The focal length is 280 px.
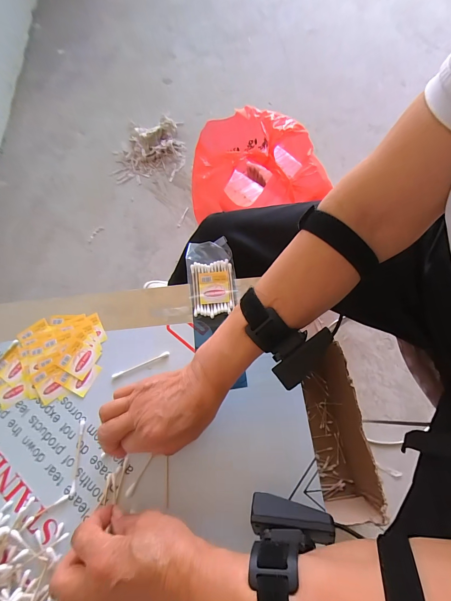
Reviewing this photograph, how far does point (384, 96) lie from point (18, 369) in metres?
1.61

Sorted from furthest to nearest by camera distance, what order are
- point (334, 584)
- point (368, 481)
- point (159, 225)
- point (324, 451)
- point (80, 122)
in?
point (80, 122), point (159, 225), point (324, 451), point (368, 481), point (334, 584)

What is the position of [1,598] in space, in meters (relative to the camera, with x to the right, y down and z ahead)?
(-0.205, 0.274, 0.259)

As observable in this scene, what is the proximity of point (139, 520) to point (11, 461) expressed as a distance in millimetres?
180

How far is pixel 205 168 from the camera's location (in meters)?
0.64

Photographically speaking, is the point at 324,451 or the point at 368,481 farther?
the point at 324,451

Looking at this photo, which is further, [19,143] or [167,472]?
[19,143]

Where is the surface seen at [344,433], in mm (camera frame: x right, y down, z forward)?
(289, 324, 688)

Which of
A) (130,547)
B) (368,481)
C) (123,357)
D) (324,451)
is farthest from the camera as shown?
(324,451)

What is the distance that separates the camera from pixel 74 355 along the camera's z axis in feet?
1.17

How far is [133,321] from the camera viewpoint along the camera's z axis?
1.237 ft

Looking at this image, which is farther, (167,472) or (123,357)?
(123,357)

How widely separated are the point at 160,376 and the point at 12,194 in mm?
1132

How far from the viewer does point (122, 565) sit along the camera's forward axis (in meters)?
0.22

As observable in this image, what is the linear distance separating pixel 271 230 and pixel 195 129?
3.398 ft

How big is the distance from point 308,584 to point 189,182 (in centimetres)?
109.7

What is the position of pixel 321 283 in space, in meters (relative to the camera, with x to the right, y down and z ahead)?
(0.085, -0.015, 0.249)

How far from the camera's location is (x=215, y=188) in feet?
1.99

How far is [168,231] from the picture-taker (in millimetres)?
978

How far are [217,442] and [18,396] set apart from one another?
247mm

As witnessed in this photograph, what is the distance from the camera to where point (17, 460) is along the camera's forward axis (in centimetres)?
31.7

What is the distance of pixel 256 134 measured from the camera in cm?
72.1

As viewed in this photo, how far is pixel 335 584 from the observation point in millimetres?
182
